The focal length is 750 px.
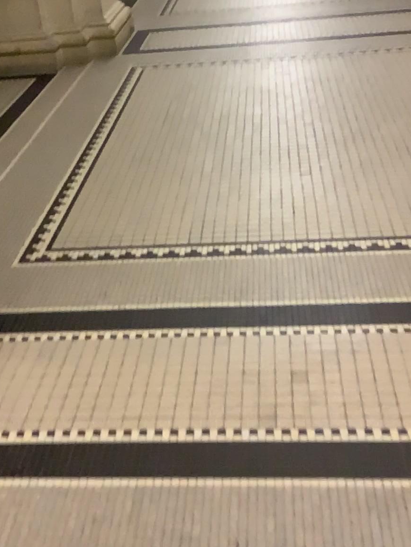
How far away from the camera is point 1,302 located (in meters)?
2.54

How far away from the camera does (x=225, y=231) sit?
2.86 m

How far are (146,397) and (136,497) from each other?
1.10ft

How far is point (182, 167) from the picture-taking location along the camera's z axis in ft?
11.3

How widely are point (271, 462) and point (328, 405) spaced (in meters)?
0.24

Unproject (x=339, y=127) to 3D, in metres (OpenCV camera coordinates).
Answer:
(0.67, -0.73, 3.69)

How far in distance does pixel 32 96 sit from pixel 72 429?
314 cm

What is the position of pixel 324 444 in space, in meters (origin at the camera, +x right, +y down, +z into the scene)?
(0.29, 0.41, 1.86)

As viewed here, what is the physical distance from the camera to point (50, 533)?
5.59 ft

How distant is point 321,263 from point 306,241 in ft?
0.52

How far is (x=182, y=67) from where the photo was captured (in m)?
4.87

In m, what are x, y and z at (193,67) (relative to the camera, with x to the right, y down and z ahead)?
(-0.08, -1.36, 4.85)

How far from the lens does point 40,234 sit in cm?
295

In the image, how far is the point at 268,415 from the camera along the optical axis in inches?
77.2

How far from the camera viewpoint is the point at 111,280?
8.57ft

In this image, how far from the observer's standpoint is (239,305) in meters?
2.42
